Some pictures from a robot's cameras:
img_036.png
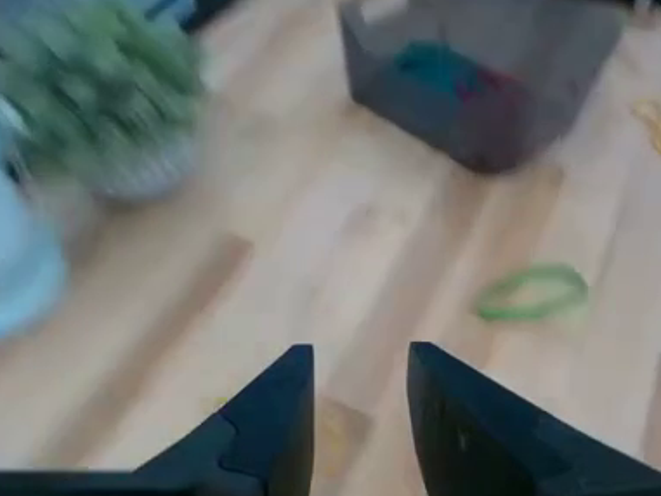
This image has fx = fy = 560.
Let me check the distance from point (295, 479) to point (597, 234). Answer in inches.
Looks like 14.9 inches.
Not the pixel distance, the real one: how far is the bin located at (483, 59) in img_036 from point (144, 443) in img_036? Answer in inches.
Roughly 17.5 inches in a straight line.
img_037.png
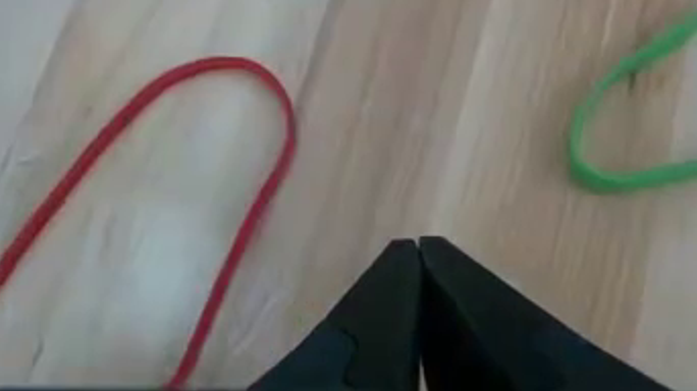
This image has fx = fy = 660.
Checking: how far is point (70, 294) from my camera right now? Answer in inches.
Maybe 5.2 inches.
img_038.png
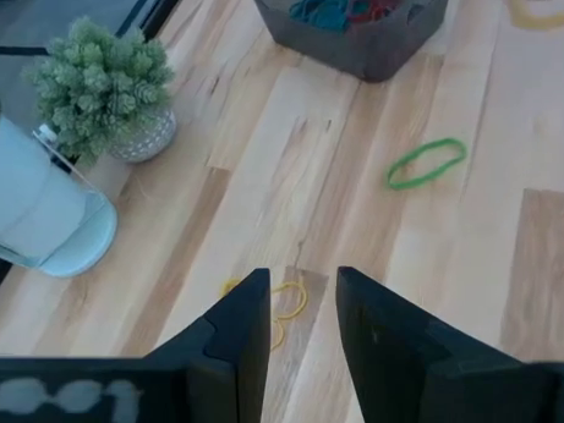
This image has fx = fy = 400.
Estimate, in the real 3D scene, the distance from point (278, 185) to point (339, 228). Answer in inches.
roughly 3.1 inches
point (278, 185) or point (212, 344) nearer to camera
Point (212, 344) is in front.
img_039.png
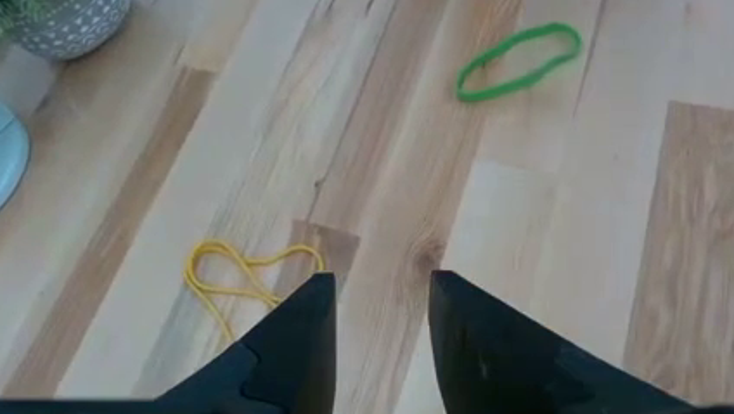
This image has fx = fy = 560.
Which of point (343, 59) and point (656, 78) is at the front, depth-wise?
That's point (656, 78).
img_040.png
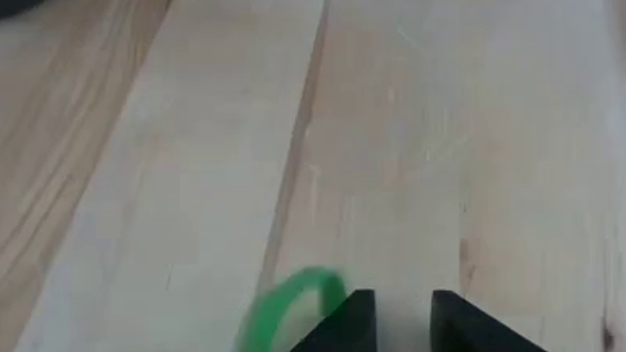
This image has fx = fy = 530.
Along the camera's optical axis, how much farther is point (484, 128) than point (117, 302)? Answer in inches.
Point (484, 128) sits 1.1 inches further back.
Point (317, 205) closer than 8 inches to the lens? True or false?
True
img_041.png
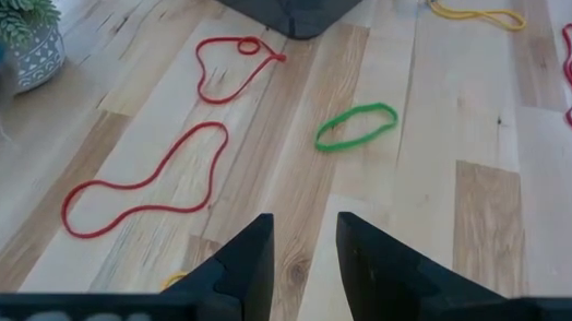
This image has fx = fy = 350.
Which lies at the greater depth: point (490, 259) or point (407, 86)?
Point (407, 86) is further away.
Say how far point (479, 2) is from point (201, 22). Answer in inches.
Just about 11.9 inches.
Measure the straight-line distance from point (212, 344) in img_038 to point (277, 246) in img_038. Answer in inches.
About 11.7 inches apart.
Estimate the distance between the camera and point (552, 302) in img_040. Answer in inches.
The camera is 4.2 inches from point (552, 302) in img_040.
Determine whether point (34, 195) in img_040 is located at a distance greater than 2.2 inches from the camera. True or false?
True
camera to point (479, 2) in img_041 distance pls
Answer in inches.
It's about 15.4 inches away.
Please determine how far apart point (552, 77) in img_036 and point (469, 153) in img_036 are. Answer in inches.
Close to 5.0 inches.
